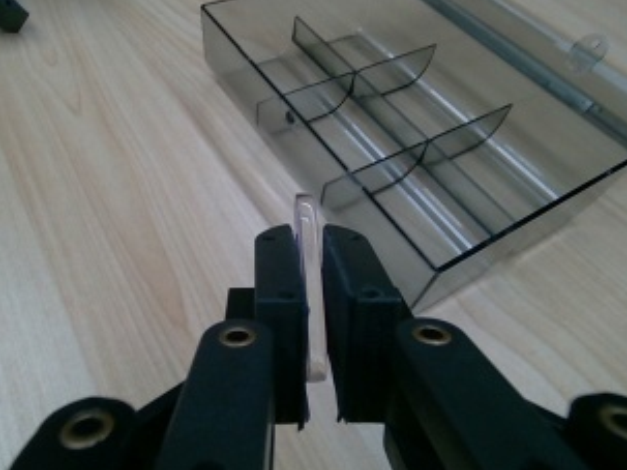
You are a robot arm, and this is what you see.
**Question:** Given the point at (139, 23) and the point at (410, 355), return the one closer to the camera.
**Answer:** point at (410, 355)

**Question:** Of the point at (77, 44) and the point at (185, 166), which is a longer way from the camera?
**Answer:** point at (77, 44)

**Question:** the camera and the point at (348, 288) more than 3 centimetres apart? Answer yes or no.
**Answer:** Yes.

**Question:** How far away from the viewer does the point at (48, 355) sit in cm? Just the number.
**Answer:** 16.3

**Question:** Estimate the camera's range to the point at (174, 183). Measure in cm. Just the number.
**Answer:** 21.7

**Question:** Q: distance between the point at (139, 23) and the point at (77, 44) in cm? Just the number.
**Answer:** 4.4

**Question:** Can you measure the point at (174, 183) to the point at (185, 166) in cm? Just the number.
**Answer:** 1.2

